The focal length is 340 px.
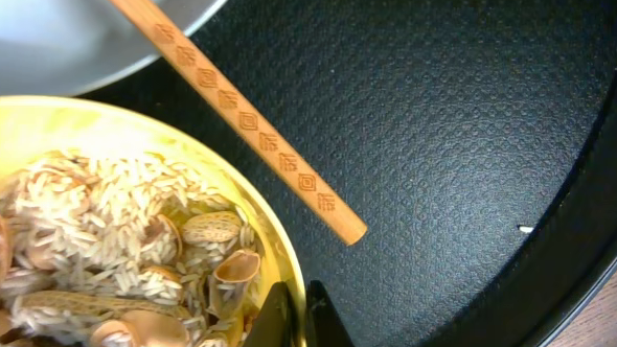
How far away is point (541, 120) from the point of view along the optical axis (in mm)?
134

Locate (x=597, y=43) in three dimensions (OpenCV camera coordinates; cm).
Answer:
(11.0, -5.0, 13.1)

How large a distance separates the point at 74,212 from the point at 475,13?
149 millimetres

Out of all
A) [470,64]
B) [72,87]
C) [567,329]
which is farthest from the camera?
[567,329]

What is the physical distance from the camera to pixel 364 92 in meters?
0.122

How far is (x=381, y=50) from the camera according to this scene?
12.0cm

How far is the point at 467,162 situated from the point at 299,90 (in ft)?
0.234

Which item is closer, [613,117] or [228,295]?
[228,295]

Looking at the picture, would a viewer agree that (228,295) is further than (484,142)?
No

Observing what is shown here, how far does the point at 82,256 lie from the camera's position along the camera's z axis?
101 millimetres

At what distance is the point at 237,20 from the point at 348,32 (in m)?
0.037

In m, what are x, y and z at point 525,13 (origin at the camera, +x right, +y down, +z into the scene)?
(0.079, -0.058, 0.125)

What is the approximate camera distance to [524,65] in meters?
0.129

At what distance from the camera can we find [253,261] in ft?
0.354

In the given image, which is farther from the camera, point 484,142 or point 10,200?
point 484,142

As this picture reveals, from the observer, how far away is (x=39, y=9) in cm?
9.8

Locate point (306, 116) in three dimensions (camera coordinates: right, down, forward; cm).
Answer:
(-0.1, -2.0, 12.0)

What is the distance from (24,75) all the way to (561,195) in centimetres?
19.9

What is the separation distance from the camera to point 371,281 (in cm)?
13.7

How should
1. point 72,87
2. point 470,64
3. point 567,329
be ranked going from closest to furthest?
point 72,87
point 470,64
point 567,329

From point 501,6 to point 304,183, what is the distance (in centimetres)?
10.1

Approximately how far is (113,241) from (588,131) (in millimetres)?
181

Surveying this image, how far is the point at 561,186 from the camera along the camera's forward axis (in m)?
0.141
